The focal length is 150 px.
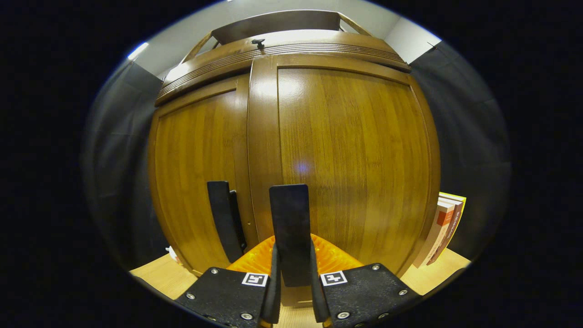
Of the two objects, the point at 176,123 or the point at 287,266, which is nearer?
the point at 287,266

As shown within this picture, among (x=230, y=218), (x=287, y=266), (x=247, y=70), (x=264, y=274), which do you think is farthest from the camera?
(x=247, y=70)

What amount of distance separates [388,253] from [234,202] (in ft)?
0.928

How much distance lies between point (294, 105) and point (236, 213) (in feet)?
0.587

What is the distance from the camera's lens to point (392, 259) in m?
0.179

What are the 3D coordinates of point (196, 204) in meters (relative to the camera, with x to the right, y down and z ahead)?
(-0.165, 0.072, 0.203)

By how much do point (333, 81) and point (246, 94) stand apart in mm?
132

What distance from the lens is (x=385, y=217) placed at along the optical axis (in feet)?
0.582

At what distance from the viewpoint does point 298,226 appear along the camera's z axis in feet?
0.373

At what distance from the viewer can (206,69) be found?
0.638 ft

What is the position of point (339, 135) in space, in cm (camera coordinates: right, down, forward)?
(6.0, -4.5, 17.6)

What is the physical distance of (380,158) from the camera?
176 mm

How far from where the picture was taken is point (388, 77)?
0.170m

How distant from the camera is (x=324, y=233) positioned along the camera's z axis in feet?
0.587

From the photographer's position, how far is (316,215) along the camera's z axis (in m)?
0.178

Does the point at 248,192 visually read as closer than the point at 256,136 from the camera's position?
No

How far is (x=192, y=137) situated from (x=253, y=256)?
22.5 centimetres

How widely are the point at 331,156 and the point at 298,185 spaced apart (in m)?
0.082

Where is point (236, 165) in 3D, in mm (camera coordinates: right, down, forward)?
(-78, -3, 193)

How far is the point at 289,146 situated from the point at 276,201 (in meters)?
0.086

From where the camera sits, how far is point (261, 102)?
0.169 meters

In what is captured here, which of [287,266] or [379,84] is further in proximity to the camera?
[379,84]

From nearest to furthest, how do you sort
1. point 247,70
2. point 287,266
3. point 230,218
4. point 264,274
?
point 264,274, point 287,266, point 230,218, point 247,70
